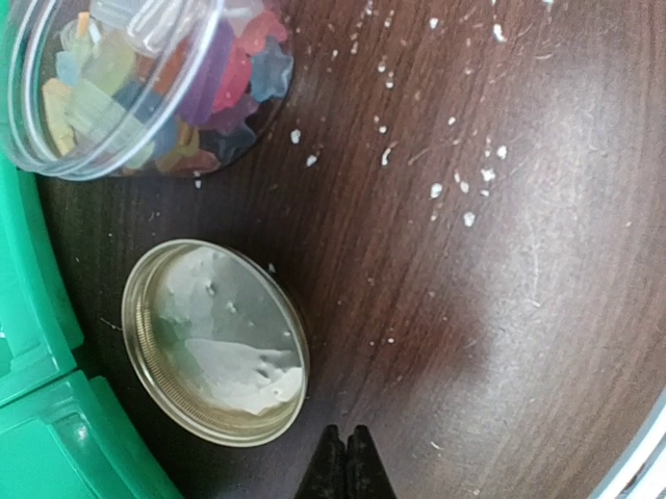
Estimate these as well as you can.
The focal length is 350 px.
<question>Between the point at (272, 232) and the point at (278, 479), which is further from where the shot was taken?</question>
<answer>The point at (278, 479).</answer>
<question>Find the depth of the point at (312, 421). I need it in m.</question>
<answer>About 0.128 m.</answer>
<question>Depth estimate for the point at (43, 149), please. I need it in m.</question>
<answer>About 0.074 m.</answer>
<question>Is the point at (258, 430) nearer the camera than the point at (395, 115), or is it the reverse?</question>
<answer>The point at (395, 115).</answer>
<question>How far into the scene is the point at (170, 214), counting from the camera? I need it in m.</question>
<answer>About 0.127 m.</answer>
